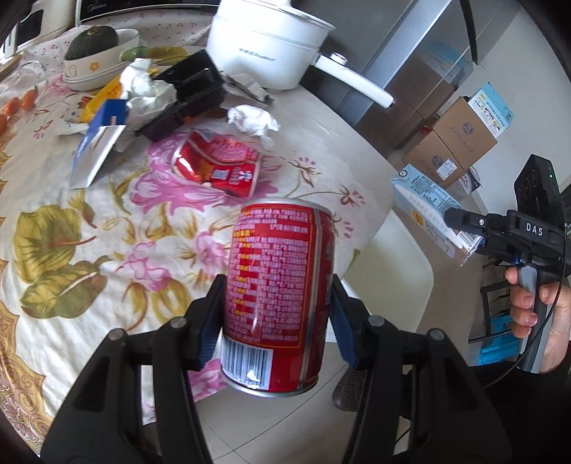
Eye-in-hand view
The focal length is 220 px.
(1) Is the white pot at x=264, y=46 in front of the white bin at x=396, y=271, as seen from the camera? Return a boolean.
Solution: true
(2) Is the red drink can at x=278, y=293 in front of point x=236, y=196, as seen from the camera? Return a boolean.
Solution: true
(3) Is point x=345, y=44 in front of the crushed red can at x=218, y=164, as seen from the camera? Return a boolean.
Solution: false
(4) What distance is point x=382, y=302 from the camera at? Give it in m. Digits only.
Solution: 0.385
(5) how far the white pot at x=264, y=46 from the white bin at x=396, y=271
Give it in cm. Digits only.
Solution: 52.7
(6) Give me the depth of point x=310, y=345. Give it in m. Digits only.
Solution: 0.087
